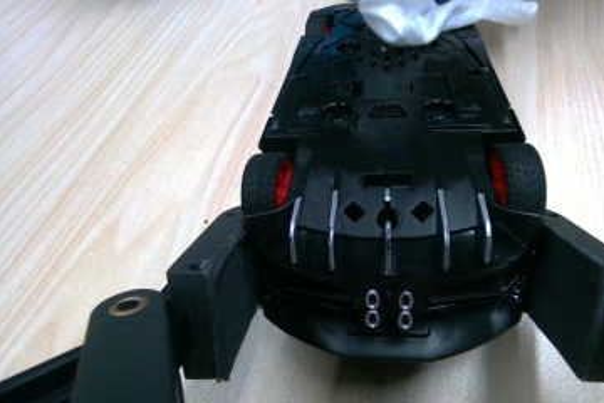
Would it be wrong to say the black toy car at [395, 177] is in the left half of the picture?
yes

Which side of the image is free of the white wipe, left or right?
left

